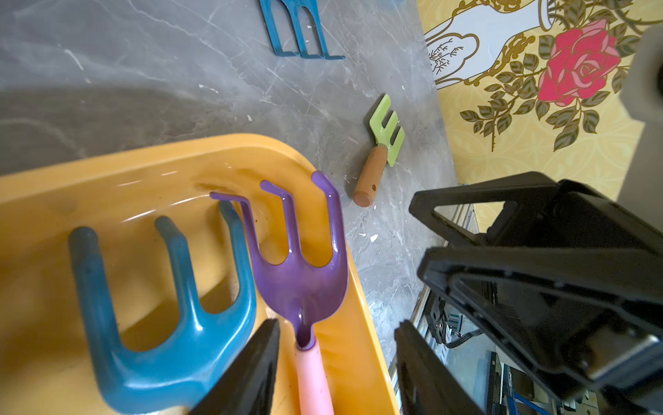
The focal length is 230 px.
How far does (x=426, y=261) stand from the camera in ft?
0.337

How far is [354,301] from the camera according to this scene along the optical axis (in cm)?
15.3

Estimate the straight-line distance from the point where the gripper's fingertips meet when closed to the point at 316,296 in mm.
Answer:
57

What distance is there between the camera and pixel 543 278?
8.9 centimetres

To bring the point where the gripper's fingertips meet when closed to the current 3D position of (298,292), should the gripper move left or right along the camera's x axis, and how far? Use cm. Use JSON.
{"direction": "left", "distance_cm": 2.4}

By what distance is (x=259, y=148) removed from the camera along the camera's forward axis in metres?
0.109

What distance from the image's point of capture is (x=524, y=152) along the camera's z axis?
543mm

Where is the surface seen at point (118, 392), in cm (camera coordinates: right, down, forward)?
(-9.0, 7.6, 9.8)

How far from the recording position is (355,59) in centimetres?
29.4

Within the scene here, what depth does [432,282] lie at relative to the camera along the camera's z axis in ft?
0.349

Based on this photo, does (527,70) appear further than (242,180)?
Yes

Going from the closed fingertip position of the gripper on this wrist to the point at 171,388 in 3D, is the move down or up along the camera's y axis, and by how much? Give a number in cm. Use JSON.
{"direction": "down", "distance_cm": 3.3}

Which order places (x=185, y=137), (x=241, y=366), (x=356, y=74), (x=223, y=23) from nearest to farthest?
1. (x=241, y=366)
2. (x=185, y=137)
3. (x=223, y=23)
4. (x=356, y=74)

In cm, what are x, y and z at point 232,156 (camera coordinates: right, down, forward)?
(-4.7, -2.0, 10.8)

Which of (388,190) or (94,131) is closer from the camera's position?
(94,131)

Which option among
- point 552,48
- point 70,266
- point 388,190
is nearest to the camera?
point 70,266

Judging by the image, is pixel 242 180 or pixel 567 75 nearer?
pixel 242 180

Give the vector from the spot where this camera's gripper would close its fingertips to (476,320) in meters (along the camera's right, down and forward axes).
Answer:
(0.066, 0.001, 0.011)

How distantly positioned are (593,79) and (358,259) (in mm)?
569

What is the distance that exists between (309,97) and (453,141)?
52.4 cm

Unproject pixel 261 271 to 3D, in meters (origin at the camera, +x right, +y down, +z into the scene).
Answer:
(-0.048, 0.044, 0.156)

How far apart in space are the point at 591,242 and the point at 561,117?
0.546m

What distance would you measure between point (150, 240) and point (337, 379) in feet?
0.560

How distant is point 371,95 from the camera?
31.4cm

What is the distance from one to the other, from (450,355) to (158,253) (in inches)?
18.92

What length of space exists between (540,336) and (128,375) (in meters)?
0.183

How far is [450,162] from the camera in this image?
1.784 feet
